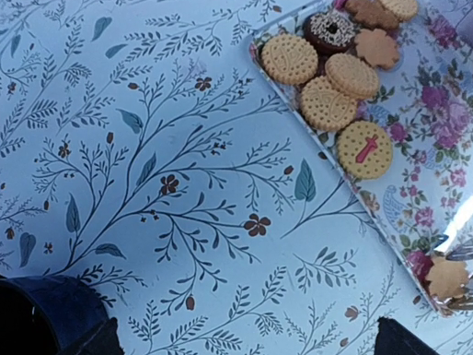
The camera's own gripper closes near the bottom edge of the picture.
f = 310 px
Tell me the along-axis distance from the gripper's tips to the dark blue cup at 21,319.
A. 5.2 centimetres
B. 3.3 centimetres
A
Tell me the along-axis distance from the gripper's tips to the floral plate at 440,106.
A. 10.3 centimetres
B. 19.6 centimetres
B
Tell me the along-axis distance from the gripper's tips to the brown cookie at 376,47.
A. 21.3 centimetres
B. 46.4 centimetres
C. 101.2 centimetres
A
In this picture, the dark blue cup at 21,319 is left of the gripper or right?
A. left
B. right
A
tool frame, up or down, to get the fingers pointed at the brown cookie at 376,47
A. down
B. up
B
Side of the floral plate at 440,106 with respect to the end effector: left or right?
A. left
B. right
B
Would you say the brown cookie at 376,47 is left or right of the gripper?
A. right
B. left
A
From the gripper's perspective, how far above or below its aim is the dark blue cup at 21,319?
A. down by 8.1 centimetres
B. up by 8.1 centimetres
A
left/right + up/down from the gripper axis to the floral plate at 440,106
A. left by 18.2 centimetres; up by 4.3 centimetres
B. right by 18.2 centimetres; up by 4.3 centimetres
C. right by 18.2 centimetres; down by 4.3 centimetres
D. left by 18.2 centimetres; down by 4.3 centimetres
B
